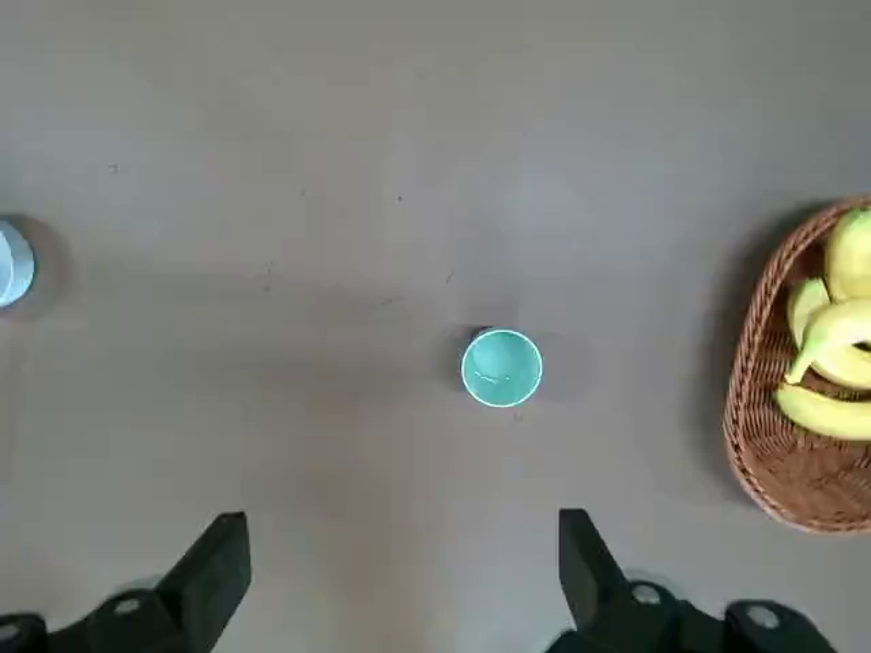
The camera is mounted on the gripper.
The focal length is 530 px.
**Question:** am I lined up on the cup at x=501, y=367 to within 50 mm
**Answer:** no

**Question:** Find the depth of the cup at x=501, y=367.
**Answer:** 565 mm

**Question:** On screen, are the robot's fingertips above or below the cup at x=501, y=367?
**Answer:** below

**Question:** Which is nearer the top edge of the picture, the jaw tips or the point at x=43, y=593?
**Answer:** the jaw tips

